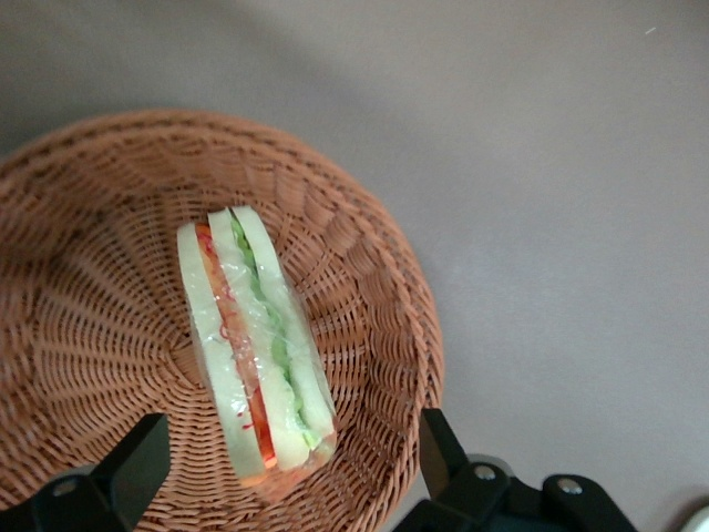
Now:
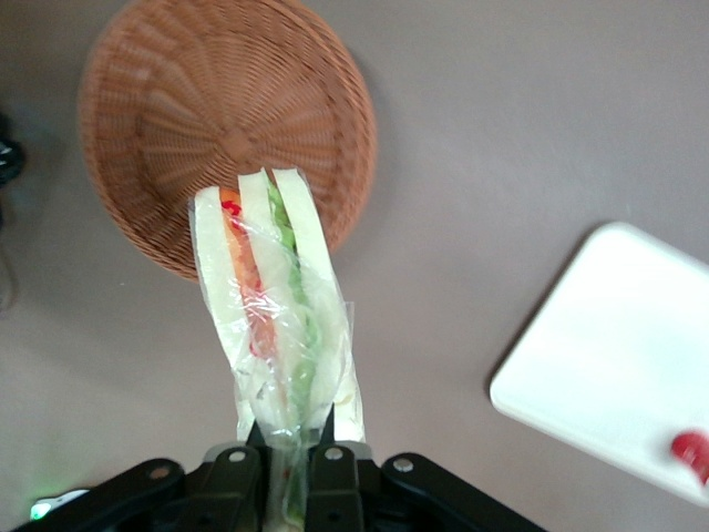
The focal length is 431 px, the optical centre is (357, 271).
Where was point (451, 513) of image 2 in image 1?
on the gripper
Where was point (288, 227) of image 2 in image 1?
moved
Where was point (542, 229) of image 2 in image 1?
[632, 504]
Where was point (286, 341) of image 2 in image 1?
moved
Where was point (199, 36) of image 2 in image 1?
[168, 188]
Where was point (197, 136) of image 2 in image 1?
[134, 337]
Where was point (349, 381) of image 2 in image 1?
moved
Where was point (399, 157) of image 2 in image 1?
[449, 392]
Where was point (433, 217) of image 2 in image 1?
hidden
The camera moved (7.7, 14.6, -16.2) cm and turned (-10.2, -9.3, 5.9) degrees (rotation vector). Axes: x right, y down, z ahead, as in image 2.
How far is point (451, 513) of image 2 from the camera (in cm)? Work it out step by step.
In image 1: it moves with the camera, so can't triangulate
Depth by eye ≈ 9.1 cm
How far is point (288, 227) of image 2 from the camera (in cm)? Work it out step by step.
In image 1: it moved, so can't triangulate
Depth by eye ≈ 15.9 cm
